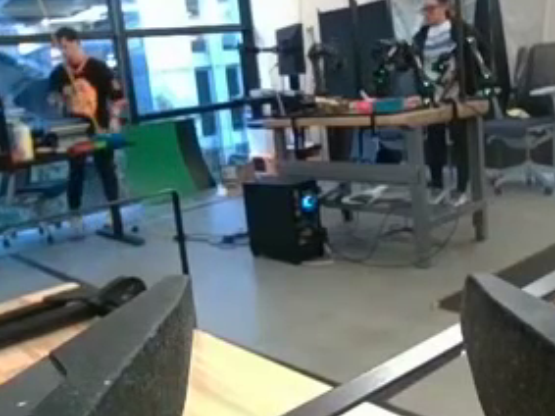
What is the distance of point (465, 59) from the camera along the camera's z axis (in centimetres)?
338.3

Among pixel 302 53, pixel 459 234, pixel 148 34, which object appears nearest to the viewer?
pixel 459 234

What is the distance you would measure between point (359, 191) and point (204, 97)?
1.441m

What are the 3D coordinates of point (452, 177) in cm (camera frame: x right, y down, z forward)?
(106.2, -18.6, 386.4)

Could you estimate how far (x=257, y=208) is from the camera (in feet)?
12.368

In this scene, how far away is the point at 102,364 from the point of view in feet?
0.237

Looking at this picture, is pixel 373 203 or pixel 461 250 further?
pixel 373 203

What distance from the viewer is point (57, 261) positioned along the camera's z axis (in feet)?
11.996

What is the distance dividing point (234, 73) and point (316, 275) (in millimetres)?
2383

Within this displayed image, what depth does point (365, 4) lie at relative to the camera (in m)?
3.595

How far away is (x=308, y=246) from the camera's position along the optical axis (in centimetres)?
361.8

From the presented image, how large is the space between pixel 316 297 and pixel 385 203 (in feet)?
4.287

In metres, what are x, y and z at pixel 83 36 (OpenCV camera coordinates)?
(-1.353, -1.200, 4.439)

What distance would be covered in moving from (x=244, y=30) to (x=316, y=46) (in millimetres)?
1409

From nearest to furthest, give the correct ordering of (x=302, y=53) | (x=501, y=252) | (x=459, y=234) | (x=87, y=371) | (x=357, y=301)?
1. (x=87, y=371)
2. (x=357, y=301)
3. (x=501, y=252)
4. (x=459, y=234)
5. (x=302, y=53)

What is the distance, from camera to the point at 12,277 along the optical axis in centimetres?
344.8

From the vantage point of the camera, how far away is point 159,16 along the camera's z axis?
4655 mm

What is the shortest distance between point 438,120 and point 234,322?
4.548 feet

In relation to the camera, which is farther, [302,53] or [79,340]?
[302,53]

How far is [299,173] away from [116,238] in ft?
4.073

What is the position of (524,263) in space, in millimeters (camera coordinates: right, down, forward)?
(1140, 256, 2925)

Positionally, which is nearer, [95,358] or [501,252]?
[95,358]

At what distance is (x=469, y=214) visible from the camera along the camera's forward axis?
12.049ft
